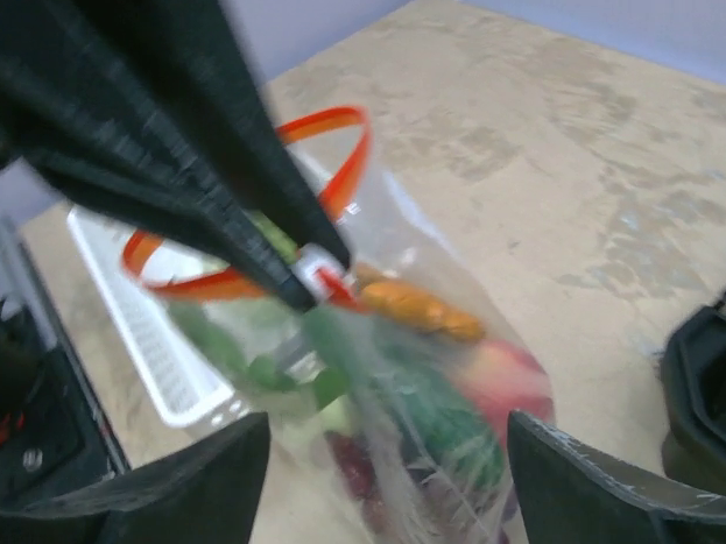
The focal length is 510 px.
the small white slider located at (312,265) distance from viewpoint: 13.2 cm
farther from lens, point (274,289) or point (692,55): point (692,55)
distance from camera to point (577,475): 9.0 cm
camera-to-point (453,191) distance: 52.7 cm
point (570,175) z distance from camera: 50.6 cm
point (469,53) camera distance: 69.3 cm
